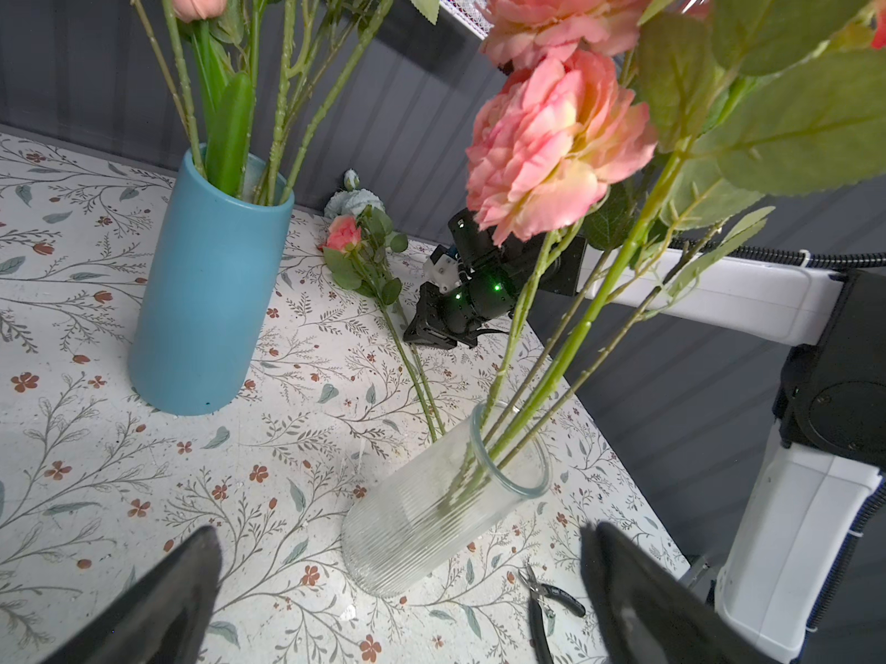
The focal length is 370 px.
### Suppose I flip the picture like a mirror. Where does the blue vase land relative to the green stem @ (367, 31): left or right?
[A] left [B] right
B

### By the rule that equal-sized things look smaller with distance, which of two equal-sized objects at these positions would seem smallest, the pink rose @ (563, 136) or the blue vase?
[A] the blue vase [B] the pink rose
A

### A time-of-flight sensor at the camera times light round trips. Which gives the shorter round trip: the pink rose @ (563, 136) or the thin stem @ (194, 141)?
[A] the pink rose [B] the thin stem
A

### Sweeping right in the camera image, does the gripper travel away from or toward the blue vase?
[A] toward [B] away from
B

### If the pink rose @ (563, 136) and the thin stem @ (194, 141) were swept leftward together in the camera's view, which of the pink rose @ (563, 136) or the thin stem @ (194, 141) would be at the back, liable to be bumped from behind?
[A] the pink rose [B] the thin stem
A

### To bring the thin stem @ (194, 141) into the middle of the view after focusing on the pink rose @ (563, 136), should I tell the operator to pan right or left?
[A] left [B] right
A

